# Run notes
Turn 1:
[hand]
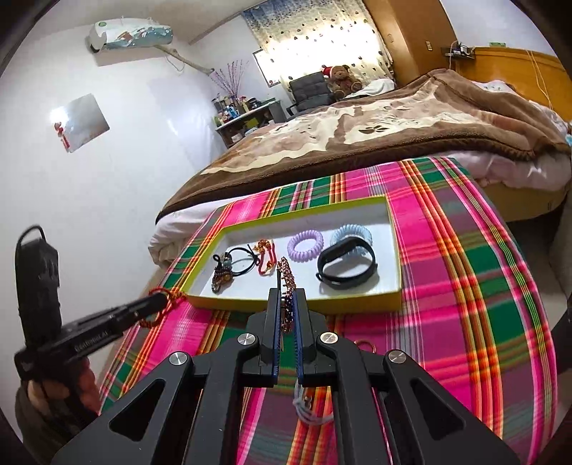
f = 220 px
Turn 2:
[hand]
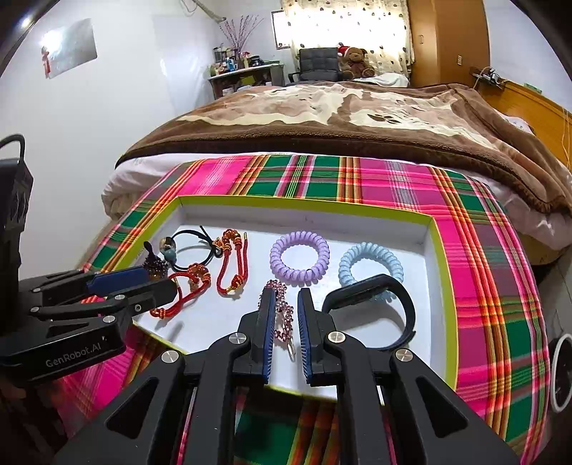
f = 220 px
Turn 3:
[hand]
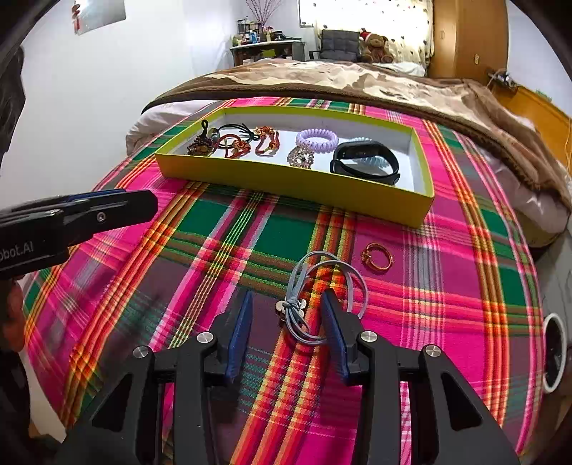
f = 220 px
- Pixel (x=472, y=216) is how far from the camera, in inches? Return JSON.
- {"result_in": 6.2}
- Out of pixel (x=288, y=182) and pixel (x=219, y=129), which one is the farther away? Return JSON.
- {"result": "pixel (x=219, y=129)"}
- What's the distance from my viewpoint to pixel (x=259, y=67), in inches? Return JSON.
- {"result_in": 37.6}
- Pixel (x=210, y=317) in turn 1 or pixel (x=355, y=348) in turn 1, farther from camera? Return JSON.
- {"result": "pixel (x=210, y=317) in turn 1"}
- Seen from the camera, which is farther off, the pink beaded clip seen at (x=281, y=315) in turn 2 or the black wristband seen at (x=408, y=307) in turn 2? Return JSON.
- {"result": "pink beaded clip"}
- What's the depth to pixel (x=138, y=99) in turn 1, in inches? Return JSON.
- {"result_in": 51.0}
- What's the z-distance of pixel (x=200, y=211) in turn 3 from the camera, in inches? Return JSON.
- {"result_in": 7.2}
